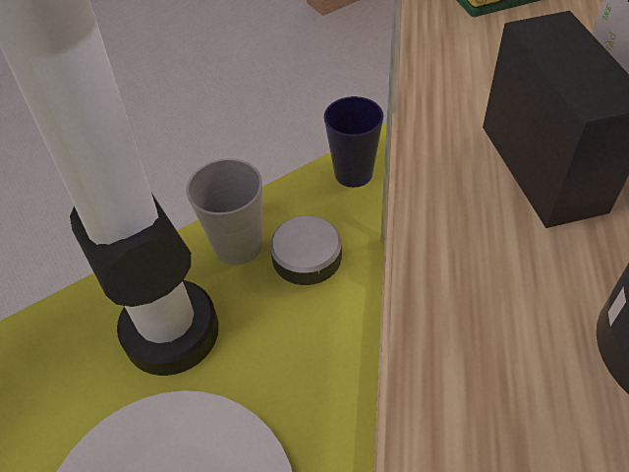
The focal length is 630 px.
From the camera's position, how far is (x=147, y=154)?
2128mm

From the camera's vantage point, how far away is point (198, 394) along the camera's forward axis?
0.642 m

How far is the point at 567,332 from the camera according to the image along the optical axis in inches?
9.36

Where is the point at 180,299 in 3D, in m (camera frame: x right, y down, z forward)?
(-0.136, 0.064, 0.634)

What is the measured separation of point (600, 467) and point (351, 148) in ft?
1.946

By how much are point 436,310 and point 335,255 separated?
480 mm

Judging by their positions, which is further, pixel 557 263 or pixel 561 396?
pixel 557 263

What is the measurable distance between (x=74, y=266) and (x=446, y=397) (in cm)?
179.0

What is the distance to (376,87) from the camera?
229.2 centimetres

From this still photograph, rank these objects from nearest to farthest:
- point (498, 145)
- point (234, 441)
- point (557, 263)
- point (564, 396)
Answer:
point (564, 396) < point (557, 263) < point (498, 145) < point (234, 441)

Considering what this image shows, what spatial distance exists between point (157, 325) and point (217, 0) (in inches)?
93.06

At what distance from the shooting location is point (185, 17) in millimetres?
2640

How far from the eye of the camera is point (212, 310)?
0.688m

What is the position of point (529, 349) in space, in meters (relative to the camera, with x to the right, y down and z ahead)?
(0.080, 0.042, 0.234)

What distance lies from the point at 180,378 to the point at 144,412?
2.14 inches

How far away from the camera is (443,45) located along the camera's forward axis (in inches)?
13.92

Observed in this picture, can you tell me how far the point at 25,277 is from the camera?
1.830 m

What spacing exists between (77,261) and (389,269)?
156.5 centimetres

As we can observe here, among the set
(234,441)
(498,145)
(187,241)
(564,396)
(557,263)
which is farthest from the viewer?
(187,241)

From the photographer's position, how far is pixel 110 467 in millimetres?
611

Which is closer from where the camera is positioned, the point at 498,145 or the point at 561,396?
the point at 561,396

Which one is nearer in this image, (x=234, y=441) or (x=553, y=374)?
(x=553, y=374)

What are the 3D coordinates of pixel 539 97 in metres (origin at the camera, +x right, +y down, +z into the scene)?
(0.090, -0.055, 0.250)
